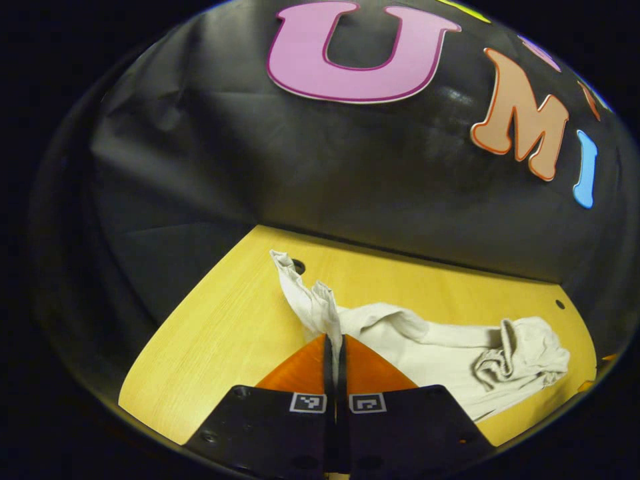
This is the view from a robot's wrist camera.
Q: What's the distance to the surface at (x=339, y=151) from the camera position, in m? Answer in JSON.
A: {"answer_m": 0.326}
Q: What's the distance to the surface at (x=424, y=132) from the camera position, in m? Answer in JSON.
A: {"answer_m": 0.279}
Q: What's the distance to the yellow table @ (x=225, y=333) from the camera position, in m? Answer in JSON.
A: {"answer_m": 0.247}
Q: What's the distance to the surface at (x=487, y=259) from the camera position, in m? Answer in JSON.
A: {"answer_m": 0.423}
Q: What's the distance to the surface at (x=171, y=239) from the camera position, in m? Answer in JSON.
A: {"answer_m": 0.452}
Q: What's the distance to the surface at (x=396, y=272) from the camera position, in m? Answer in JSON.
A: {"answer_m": 0.420}
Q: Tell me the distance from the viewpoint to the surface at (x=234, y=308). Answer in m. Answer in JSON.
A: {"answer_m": 0.292}
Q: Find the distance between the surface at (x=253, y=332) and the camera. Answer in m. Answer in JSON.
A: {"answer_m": 0.258}
